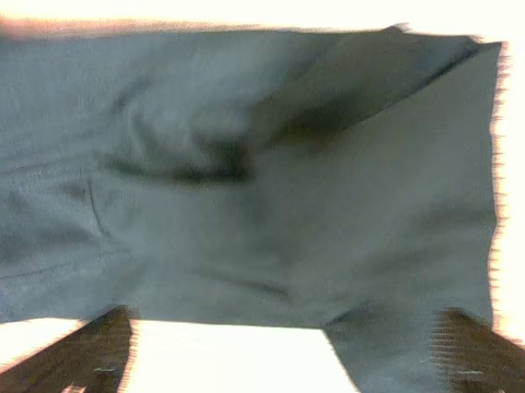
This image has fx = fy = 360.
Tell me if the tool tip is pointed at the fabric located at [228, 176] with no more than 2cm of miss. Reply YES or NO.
NO

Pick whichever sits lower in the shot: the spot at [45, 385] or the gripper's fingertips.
In the shot, the spot at [45, 385] appears lower than the gripper's fingertips.

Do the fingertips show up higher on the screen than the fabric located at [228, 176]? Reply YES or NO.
NO.

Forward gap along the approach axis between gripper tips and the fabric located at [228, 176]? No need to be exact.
15cm in the pointing direction.

